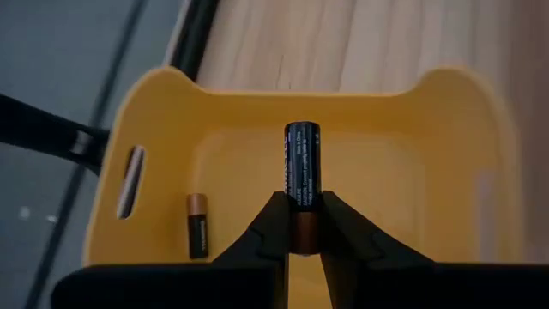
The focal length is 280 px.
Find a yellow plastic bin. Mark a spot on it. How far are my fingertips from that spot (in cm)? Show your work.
Where the fingertips would meet: pixel (302, 205), depth ~ 11.0 cm
Yellow plastic bin: pixel (420, 157), depth ~ 19.2 cm
Ahead = object depth - fingertip depth = 19.2 - 11.0 = 8.2 cm
Right of the fingertips ~ 9.0 cm
Down from the fingertips ~ -1.9 cm
Distance = sqrt(ahead**2 + right**2 + down**2) = sqrt(8.2**2 + 9.0**2 + (-1.9)**2) = 12.3 cm
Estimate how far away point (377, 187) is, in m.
0.194
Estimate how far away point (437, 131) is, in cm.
17.3
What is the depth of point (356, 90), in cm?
21.4
